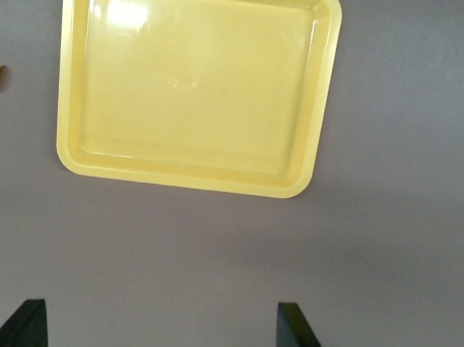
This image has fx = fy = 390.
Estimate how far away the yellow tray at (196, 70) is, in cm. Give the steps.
True span ≈ 33.4 cm
Edges: (60, 62), (325, 94)
Apparent span = √((325 − 60)² + (94 − 62)²) = 267 px
Depth = focal length × true span ÷ apparent span = 390 × 33.4 ÷ 267 = 48.8 cm
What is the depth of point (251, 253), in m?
0.563
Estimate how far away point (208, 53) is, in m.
0.504
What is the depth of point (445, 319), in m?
0.582
